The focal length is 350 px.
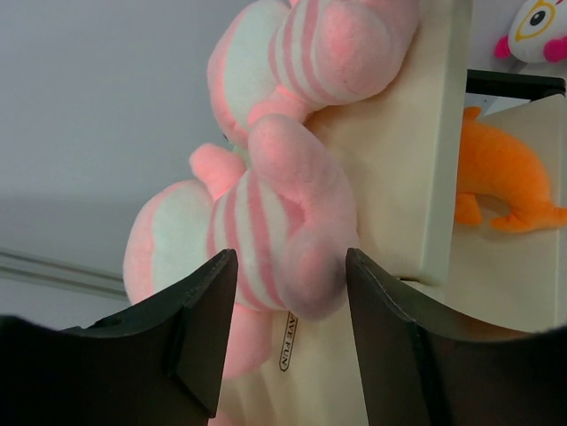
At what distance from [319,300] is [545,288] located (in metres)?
0.243

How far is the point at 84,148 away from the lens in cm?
47.7

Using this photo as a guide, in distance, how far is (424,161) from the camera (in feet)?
0.589

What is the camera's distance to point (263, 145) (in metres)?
0.165

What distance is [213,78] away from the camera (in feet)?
0.883

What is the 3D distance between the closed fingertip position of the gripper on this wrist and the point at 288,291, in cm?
1.8

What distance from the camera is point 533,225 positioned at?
29.8 cm

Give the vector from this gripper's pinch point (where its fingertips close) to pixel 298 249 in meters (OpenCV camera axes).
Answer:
(0.004, -0.003, 0.010)

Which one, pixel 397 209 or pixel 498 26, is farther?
pixel 498 26

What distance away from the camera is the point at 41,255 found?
0.528m

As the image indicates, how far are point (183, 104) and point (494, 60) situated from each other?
551mm

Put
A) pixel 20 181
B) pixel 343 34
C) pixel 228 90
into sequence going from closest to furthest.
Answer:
pixel 343 34
pixel 228 90
pixel 20 181

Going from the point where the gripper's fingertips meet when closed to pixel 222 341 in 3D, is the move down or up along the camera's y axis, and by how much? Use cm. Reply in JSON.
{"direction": "down", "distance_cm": 2.6}

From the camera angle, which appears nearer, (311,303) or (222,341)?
(222,341)

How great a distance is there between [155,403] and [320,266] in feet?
0.317

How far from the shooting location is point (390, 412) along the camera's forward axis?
84 millimetres

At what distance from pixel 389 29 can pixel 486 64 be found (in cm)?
55.7

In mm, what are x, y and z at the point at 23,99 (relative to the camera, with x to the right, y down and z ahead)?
(-329, -141, 426)

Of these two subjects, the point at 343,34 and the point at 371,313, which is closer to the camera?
the point at 371,313

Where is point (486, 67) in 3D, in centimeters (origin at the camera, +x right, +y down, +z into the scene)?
(36.2, -26.6, 62.3)

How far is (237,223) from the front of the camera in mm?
179

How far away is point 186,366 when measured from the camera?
81mm

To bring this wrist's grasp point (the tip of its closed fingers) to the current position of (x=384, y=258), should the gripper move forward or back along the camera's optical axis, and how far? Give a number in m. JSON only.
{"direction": "forward", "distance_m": 0.029}

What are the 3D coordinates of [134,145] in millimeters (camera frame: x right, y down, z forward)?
(-222, -99, 497)

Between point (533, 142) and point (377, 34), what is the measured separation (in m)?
0.248

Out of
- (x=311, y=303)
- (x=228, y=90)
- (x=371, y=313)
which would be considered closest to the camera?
(x=371, y=313)

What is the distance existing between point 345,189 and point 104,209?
0.468 meters
